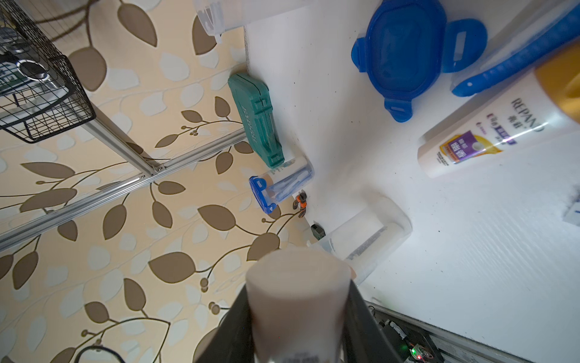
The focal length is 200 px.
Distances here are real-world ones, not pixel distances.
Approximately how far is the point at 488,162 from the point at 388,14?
0.493ft

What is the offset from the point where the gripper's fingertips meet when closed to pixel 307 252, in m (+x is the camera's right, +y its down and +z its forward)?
(0.005, -0.018, 0.000)

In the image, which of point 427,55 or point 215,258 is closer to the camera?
point 427,55

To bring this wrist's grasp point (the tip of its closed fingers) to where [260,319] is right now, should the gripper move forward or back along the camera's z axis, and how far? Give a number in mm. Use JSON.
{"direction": "back", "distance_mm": 20}

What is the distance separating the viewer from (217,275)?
723mm

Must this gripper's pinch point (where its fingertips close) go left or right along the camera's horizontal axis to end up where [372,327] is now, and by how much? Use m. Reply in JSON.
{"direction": "right", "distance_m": 0.026}

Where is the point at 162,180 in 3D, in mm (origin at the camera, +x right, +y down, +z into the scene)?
(-507, 12, 778)

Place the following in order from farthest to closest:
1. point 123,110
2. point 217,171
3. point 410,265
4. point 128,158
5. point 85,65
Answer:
point 217,171 > point 128,158 > point 123,110 > point 85,65 > point 410,265

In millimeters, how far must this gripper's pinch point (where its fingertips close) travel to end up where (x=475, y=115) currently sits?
177

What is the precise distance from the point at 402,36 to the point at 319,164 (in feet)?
0.930

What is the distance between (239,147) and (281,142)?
0.348 m

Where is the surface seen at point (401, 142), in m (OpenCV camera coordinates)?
(0.127, -0.038, 0.241)

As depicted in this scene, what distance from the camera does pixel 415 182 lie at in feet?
0.819

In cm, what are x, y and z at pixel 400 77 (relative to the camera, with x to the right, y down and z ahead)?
(10.4, -9.1, 20.0)

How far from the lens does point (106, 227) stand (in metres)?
0.701

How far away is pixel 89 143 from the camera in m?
0.533

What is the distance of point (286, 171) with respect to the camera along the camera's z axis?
47.9 cm

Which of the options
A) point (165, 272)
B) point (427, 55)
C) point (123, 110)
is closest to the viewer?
point (427, 55)

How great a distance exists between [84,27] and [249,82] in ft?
1.007

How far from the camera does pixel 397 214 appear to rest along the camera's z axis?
304mm

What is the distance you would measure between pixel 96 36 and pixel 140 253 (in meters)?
0.607

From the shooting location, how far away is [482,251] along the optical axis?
8.47 inches

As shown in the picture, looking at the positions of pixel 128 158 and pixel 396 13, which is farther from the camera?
pixel 128 158

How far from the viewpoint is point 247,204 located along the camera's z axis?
0.812 m

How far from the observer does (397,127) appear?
0.238m

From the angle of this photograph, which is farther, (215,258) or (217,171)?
(217,171)

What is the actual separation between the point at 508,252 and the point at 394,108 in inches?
6.66
